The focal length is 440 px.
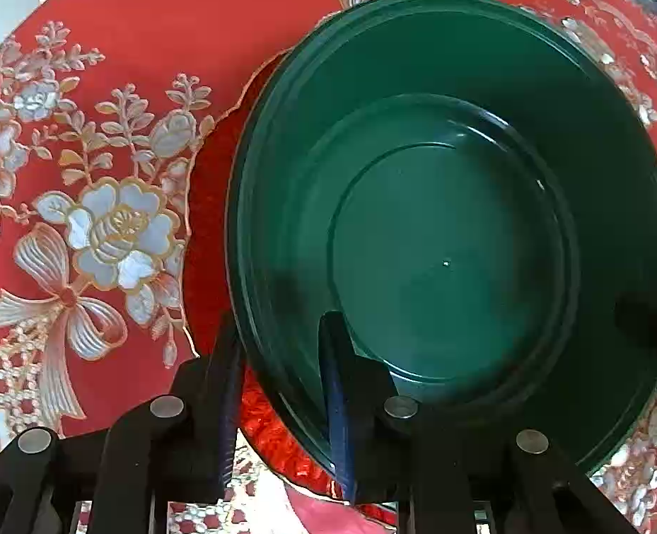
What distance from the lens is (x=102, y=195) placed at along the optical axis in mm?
175

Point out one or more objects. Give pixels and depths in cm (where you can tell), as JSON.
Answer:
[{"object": "shiny red dish", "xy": [208, 198]}, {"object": "dark green deep plate", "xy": [450, 211], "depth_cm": 17.0}]

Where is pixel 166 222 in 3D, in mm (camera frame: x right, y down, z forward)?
(-70, -19, 179)

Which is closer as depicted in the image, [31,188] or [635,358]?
[635,358]

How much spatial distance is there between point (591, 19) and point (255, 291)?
40.0 cm

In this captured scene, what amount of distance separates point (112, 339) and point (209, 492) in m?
0.113

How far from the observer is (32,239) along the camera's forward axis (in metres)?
0.163

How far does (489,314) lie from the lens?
0.170m

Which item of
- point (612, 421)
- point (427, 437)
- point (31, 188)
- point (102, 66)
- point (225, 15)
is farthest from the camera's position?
point (225, 15)

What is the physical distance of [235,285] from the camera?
0.347 feet

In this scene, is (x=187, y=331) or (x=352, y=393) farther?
(x=187, y=331)

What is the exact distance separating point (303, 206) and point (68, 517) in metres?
0.119

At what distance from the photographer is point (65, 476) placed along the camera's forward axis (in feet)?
0.209

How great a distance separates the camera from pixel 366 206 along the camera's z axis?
0.161 metres

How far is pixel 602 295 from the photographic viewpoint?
0.165 meters

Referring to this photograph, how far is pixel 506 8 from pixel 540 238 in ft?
0.322

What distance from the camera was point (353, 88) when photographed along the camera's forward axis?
0.145 metres

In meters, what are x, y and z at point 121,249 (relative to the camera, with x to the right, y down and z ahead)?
(-0.088, -0.006, 0.172)
